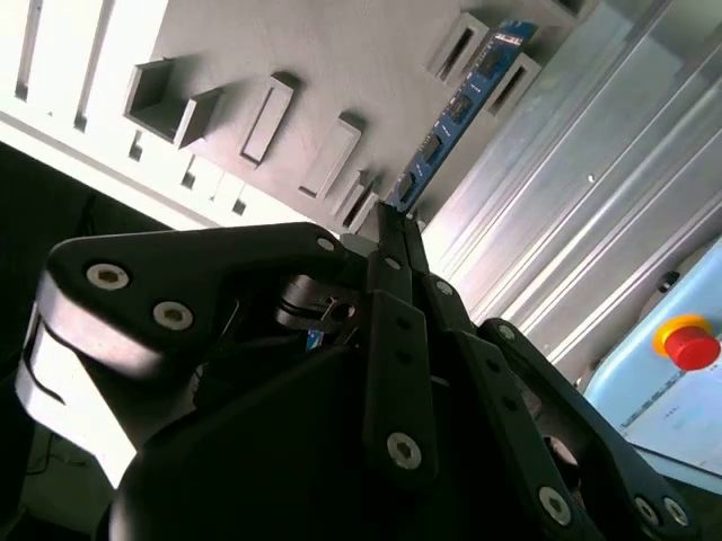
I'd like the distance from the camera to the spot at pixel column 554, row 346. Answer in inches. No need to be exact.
14 inches
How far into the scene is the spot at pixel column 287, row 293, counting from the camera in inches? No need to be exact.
4 inches
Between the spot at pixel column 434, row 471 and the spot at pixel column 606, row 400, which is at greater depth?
the spot at pixel column 606, row 400
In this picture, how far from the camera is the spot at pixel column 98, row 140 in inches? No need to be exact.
12 inches
